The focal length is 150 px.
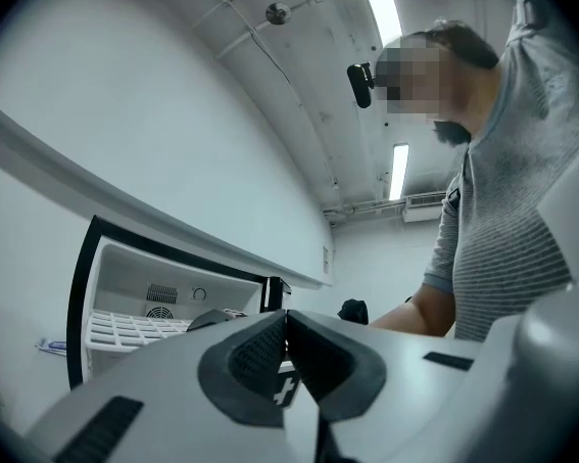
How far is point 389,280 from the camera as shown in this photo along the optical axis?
2.978 metres

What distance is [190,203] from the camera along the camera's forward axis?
80.5 cm

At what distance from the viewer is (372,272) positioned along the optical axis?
3.224 metres

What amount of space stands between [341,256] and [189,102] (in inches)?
152.35

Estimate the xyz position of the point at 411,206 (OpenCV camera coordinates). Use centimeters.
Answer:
(251.6, -51.3, 273.4)

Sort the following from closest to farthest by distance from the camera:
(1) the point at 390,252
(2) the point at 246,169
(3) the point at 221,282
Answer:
(3) the point at 221,282
(2) the point at 246,169
(1) the point at 390,252

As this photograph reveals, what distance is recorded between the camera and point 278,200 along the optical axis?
1744 mm

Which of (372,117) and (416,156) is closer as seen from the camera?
(372,117)

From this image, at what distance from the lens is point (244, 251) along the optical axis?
47.45 inches

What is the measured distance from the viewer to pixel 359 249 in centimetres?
357.2

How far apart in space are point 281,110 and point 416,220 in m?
3.562

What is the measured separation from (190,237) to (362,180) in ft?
10.023

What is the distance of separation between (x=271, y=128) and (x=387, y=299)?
379.1 centimetres

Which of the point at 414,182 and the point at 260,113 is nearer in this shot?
the point at 260,113

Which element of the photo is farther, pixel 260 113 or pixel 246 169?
pixel 260 113

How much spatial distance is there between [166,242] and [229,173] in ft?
2.231

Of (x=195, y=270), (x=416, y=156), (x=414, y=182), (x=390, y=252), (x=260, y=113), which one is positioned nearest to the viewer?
(x=195, y=270)

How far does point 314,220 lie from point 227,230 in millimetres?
2033

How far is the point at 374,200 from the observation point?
3136mm

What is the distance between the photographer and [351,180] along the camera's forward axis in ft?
9.471

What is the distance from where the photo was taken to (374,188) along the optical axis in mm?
2914

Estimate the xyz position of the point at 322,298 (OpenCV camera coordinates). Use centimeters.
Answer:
(69.4, 141.7, 306.2)

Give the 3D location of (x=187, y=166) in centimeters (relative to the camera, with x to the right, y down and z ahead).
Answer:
(-62.0, -40.4, 79.7)
